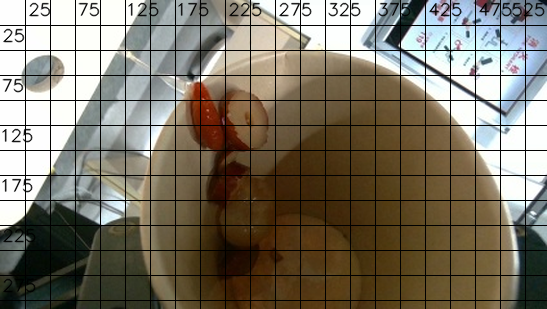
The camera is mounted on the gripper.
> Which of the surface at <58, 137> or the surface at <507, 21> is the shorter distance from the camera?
The surface at <58, 137>.
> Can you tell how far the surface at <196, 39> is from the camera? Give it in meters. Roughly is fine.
1.7 meters.
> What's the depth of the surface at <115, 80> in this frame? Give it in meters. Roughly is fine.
1.3 meters.
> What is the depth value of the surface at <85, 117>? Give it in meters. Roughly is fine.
1.3 meters.
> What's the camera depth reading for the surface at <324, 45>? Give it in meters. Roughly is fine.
1.4 meters.
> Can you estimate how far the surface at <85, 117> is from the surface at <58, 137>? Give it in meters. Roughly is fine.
1.1 meters.
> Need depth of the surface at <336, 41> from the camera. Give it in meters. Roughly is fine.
1.4 meters.
